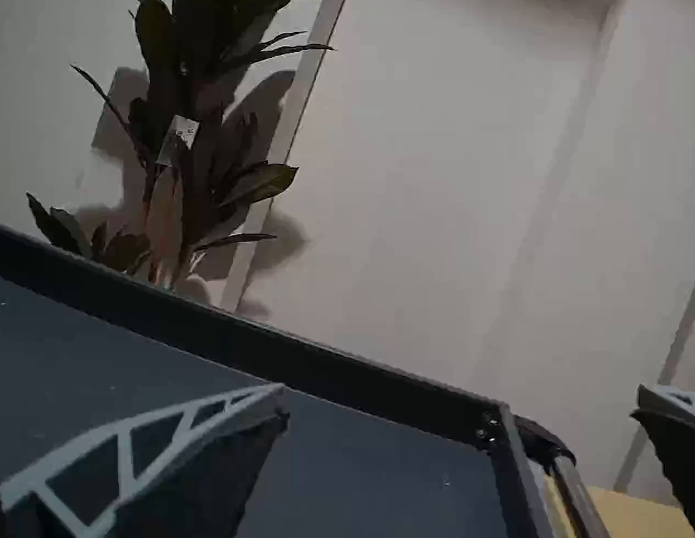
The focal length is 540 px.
The spot at pixel 395,128 sits 5.4 ft from the camera.
The spot at pixel 1,156 sits 6.0 ft from the camera.
The spot at pixel 165,142 sits 4.4 ft from the camera.
The spot at pixel 85,321 sits 1.9 ft from the camera.
The spot at pixel 620,459 sits 4.9 ft from the camera.
The spot at pixel 453,58 sits 5.2 ft from the camera.
